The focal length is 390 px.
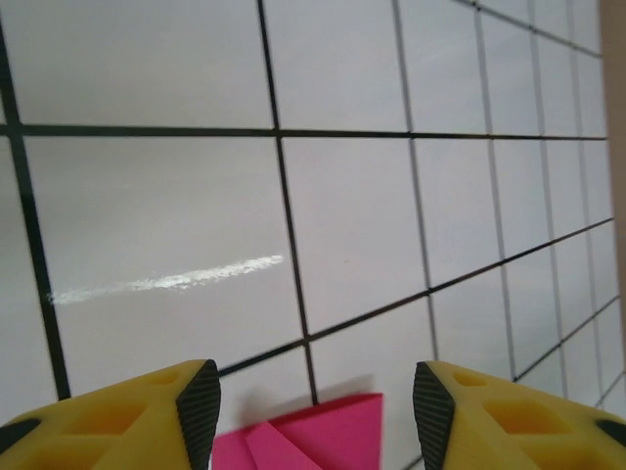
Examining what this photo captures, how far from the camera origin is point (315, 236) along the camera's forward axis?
194mm

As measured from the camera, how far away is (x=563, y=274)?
38.6cm

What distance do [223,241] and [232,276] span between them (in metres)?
0.016

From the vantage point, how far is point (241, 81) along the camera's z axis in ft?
0.558

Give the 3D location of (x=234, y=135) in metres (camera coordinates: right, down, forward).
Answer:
(-0.033, -0.044, 0.168)

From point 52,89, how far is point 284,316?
125mm

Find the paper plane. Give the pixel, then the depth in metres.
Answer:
(318, 436), 0.187 metres

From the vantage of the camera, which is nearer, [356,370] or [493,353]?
[356,370]

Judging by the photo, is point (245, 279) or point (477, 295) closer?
point (245, 279)

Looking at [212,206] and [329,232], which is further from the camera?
[329,232]

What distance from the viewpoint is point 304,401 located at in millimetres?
187

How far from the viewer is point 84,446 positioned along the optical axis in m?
0.057

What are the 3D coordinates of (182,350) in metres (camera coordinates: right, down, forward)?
(-0.051, 0.044, 0.152)

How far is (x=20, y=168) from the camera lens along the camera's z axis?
0.122 meters

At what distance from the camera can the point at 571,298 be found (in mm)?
397

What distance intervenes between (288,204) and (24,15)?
115 mm

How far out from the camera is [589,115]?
444 mm

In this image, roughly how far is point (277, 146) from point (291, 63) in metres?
0.043
